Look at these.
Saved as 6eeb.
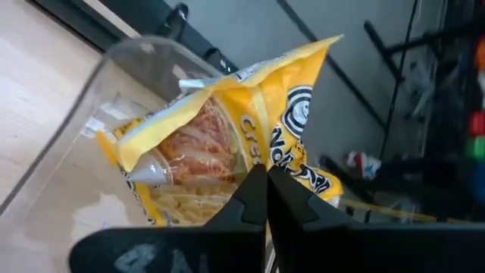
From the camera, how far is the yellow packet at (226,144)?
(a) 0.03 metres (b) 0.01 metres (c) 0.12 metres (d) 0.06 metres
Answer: c
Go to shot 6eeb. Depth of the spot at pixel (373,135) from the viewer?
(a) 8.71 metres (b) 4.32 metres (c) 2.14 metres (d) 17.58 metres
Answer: c
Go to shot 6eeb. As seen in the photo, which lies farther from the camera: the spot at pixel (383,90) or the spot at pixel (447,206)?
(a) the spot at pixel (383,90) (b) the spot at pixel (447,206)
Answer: a
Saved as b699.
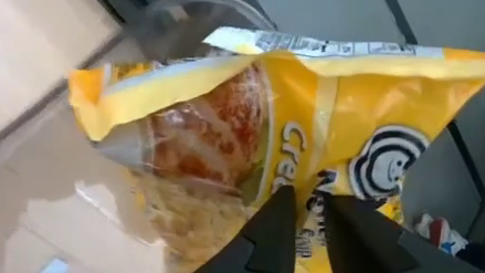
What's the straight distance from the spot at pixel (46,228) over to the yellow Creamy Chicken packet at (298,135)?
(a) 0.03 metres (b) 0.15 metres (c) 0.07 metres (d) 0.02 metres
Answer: b
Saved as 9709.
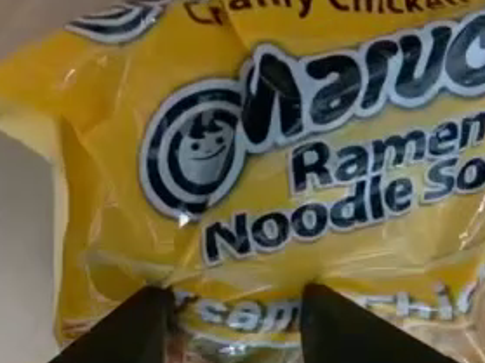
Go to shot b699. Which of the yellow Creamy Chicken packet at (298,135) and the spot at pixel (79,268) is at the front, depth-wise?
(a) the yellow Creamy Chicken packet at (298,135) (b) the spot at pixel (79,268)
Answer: a
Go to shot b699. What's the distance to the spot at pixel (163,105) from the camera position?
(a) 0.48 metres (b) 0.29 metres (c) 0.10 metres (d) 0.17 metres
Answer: c
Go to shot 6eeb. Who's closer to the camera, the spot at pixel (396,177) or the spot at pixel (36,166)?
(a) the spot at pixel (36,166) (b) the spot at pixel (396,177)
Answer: a
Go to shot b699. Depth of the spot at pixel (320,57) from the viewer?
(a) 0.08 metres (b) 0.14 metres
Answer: a
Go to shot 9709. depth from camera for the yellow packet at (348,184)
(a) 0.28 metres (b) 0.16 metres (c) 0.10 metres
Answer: c
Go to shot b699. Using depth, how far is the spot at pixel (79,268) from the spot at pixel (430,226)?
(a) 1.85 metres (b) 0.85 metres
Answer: a
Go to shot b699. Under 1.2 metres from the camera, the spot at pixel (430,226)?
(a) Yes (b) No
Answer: b
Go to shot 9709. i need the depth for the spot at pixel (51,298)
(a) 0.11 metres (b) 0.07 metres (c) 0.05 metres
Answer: a
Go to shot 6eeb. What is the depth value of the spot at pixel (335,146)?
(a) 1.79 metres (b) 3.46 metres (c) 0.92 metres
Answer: a
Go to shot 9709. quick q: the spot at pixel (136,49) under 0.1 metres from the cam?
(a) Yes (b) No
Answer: a
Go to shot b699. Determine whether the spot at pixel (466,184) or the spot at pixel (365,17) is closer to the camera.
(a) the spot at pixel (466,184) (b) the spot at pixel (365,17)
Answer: b
